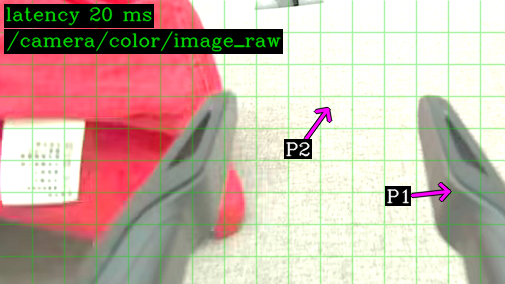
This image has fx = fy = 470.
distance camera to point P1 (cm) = 8.1
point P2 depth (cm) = 27.2
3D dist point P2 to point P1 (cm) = 19.3
